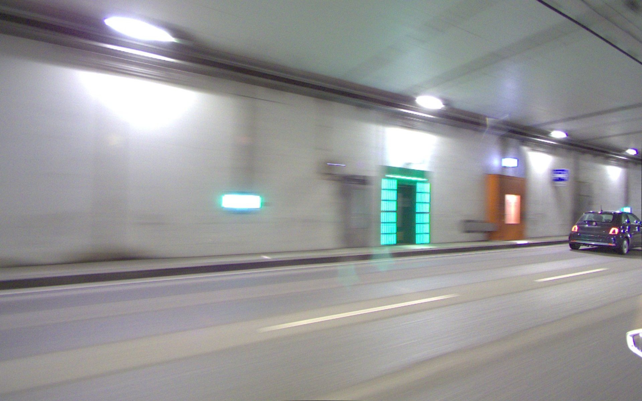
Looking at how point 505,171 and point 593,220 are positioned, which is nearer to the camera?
point 593,220

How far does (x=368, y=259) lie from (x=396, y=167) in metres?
3.84

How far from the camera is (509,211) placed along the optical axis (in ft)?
47.5

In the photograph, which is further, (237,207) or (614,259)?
(614,259)

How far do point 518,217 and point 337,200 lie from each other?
9182 mm

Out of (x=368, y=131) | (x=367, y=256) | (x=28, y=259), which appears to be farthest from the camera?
(x=368, y=131)

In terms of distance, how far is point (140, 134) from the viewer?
743 centimetres

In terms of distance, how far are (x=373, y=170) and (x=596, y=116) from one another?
32.6ft

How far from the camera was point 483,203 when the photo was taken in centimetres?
1381

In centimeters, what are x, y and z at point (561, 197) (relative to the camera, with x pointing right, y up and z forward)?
(1251, 28, 1728)

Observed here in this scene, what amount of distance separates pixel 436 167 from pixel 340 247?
5164 mm

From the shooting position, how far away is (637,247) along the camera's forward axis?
12.2 m

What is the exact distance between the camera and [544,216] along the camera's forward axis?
16404 millimetres

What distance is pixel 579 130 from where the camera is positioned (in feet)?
51.2

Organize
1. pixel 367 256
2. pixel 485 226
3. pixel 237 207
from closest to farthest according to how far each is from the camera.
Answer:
pixel 237 207, pixel 367 256, pixel 485 226

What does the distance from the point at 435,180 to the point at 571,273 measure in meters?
5.56

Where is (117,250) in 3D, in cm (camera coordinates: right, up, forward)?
(-450, -99, 719)

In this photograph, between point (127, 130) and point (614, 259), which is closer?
point (127, 130)

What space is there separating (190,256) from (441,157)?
947 centimetres

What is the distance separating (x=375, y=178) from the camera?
35.9 ft

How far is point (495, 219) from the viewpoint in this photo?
535 inches

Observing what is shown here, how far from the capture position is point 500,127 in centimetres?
1414

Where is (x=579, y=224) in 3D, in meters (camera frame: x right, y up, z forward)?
(8.84, -0.70, 11.37)
